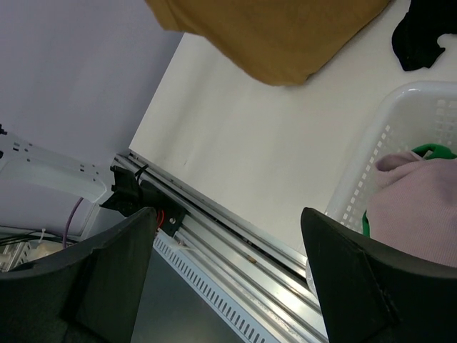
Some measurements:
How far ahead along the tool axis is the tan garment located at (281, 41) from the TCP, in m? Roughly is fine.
~0.35 m
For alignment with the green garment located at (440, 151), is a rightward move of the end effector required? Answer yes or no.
yes
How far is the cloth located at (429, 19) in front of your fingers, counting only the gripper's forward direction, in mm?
~341 mm
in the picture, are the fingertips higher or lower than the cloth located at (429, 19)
lower
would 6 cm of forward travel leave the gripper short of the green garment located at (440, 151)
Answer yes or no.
yes
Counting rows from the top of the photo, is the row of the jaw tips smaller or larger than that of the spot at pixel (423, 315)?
smaller
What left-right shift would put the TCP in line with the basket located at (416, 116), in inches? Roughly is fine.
right by 9 in
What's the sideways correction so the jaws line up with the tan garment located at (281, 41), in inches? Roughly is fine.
right by 3 in
